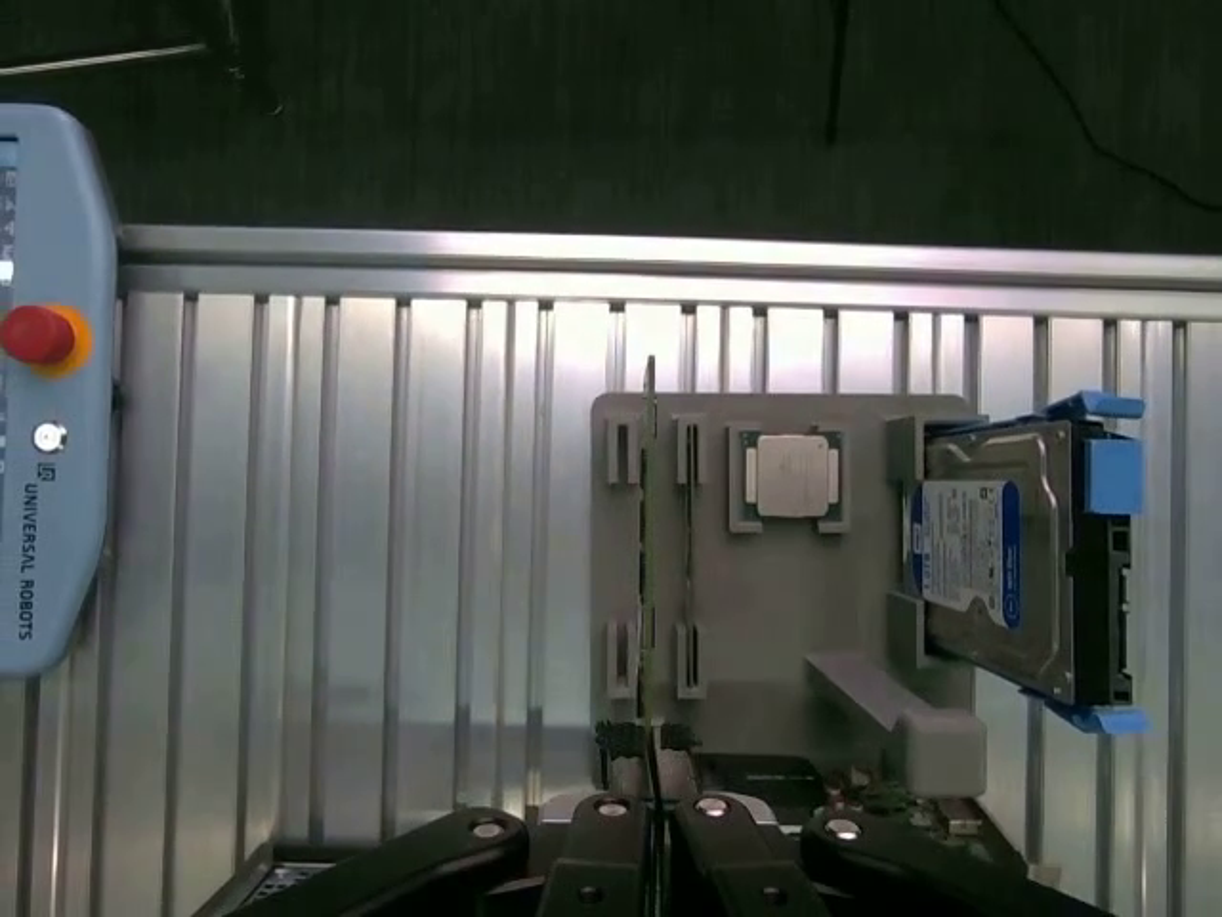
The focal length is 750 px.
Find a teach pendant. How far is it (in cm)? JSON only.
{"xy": [48, 383], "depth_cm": 38.1}
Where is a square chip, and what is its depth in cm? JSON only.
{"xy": [787, 476], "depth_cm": 39.7}
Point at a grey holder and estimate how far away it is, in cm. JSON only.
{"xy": [841, 633], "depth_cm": 40.8}
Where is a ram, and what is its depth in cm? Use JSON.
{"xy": [650, 497], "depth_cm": 39.8}
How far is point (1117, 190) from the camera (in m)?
1.300
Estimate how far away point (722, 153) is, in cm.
127.8
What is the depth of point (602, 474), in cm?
41.1
